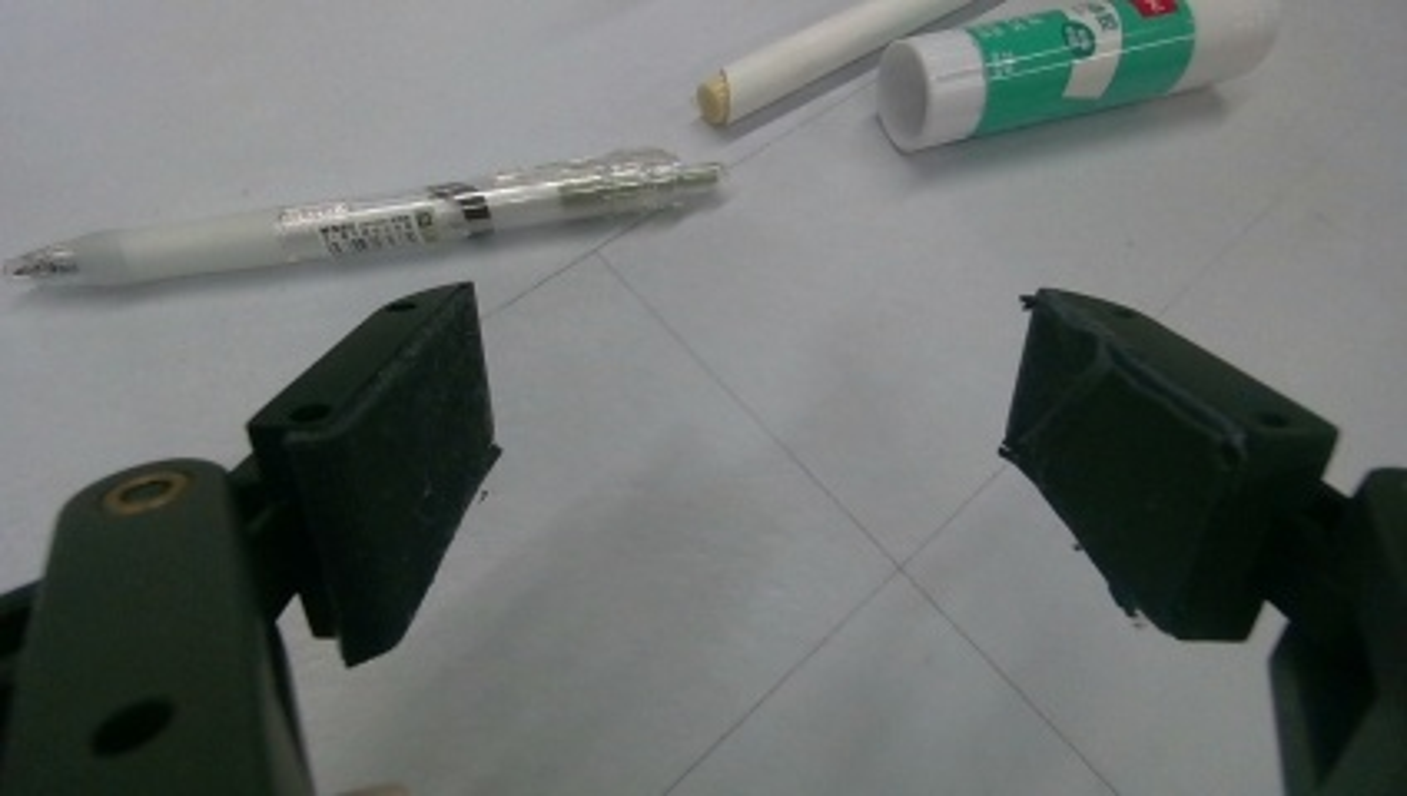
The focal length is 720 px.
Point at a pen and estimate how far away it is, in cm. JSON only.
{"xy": [632, 180], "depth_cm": 16.0}
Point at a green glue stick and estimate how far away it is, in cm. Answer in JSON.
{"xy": [1000, 74], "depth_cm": 16.1}
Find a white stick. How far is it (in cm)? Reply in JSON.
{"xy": [768, 74], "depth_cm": 17.5}
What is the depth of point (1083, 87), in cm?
16.8
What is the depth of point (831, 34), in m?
0.182
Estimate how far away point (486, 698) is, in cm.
11.6
